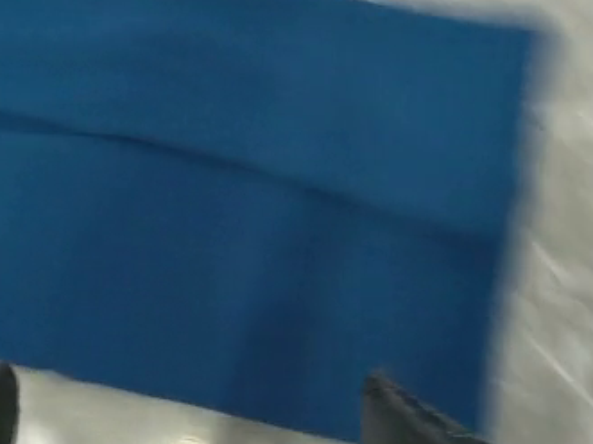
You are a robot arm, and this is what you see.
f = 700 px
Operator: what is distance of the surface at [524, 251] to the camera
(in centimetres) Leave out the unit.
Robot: 30.3
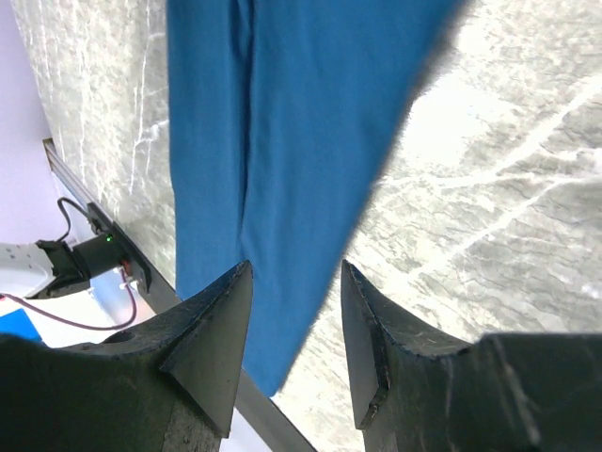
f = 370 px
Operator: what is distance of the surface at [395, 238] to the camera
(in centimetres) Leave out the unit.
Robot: 22.7
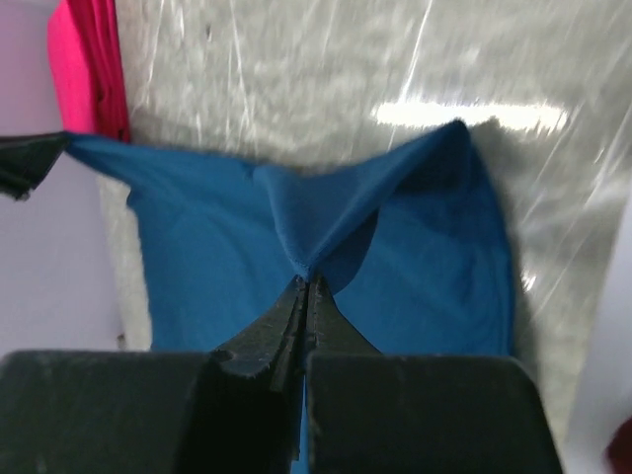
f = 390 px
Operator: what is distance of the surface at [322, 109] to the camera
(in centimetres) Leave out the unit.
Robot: 29.4
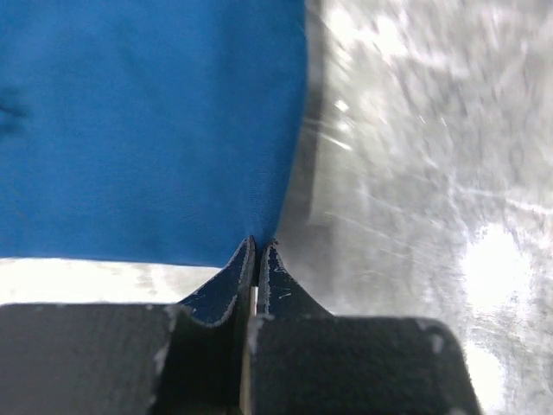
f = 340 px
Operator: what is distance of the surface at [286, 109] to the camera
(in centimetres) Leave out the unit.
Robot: 17.9
